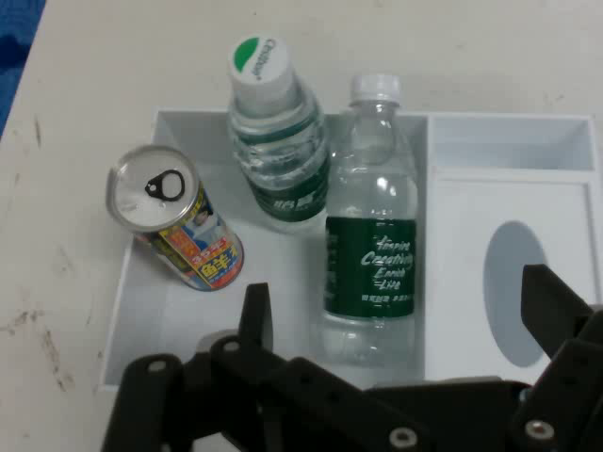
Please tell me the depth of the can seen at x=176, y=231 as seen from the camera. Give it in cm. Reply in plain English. The range from the camera to the can seen at x=176, y=231 is 32.4 cm.
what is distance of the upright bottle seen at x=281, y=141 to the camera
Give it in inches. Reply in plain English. Relative to the camera, the upright bottle seen at x=281, y=141 sits at a depth of 12.1 in.
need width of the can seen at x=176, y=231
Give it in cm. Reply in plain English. The span of the can seen at x=176, y=231 from edge to edge is 4.8 cm.
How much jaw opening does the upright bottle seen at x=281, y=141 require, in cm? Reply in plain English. To fit around the upright bottle seen at x=281, y=141, the fingers should spread 5.4 cm.
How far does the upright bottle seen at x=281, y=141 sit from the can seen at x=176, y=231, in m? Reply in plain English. distance from the can seen at x=176, y=231 to the upright bottle seen at x=281, y=141 is roughly 0.079 m
